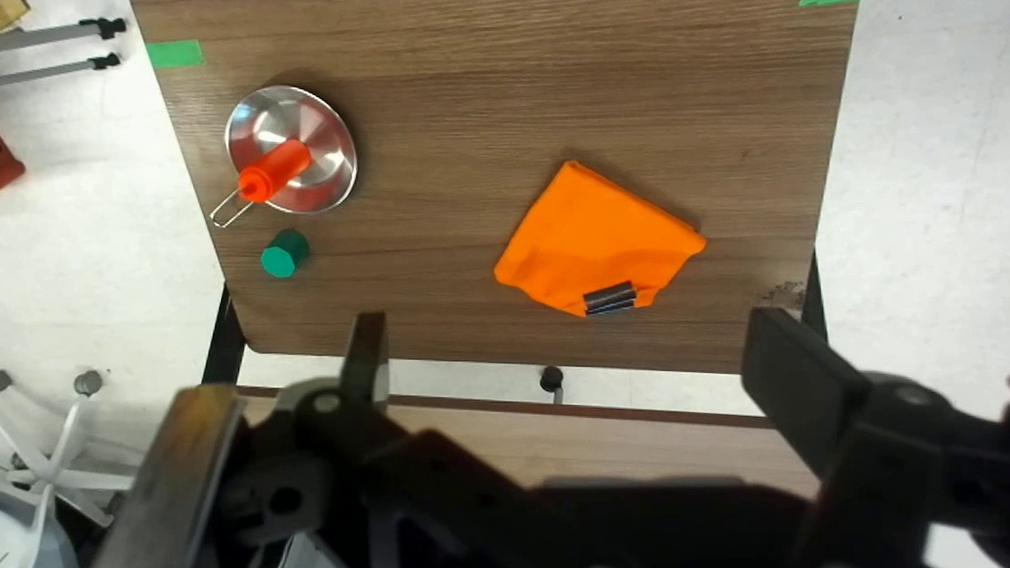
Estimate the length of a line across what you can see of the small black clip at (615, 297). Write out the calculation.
Real size: about 4.9 cm
Edge pixels: (585, 304), (636, 293)
Size in the image = sqrt((636 - 585)^2 + (304 - 293)^2) = 52 px
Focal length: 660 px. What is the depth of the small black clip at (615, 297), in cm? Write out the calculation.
Distance = focal length * real size / size in the image = 660 * 4.9 / 52 = 62.2 cm
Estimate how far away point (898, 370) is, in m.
1.471
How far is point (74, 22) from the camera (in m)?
1.447
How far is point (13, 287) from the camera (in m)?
2.017
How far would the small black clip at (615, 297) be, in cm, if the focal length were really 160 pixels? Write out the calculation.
Distance = focal length * real size / size in the image = 160 * 4.9 / 52 = 15.1 cm
